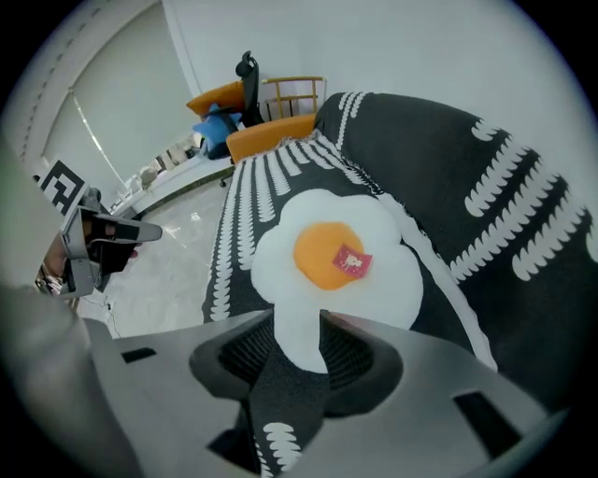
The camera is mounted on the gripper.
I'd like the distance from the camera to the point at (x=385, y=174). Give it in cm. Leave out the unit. 35.7
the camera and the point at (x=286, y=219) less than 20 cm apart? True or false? False
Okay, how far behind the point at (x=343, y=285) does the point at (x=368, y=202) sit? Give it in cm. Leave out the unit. 7.8
